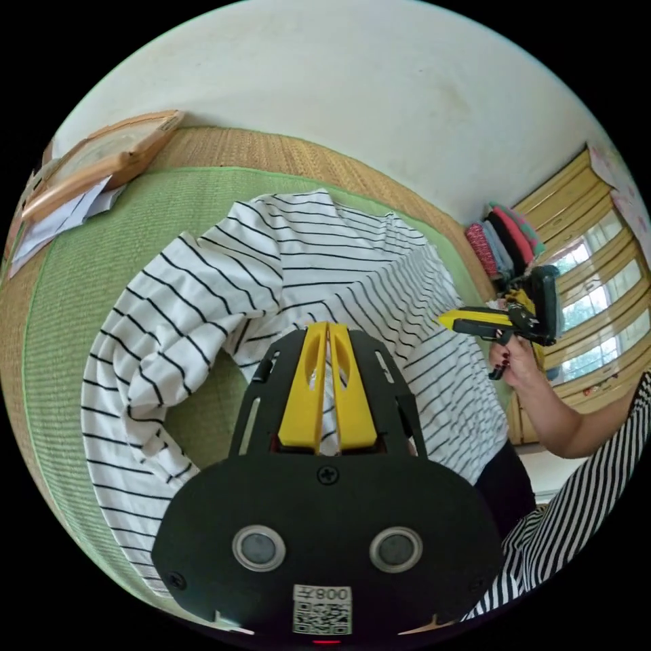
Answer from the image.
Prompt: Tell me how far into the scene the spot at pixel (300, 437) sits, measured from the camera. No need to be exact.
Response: around 62 mm

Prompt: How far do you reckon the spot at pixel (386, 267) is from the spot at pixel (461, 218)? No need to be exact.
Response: around 1393 mm

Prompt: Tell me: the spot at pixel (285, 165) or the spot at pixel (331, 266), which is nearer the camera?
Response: the spot at pixel (331, 266)

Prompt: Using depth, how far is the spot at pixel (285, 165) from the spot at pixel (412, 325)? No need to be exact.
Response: around 501 mm

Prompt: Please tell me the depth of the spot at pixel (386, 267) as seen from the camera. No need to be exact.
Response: around 374 mm

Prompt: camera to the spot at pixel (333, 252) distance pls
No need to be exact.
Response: around 321 mm

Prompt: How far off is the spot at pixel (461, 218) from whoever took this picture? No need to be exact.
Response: around 1107 mm

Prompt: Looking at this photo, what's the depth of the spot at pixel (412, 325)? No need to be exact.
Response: around 335 mm

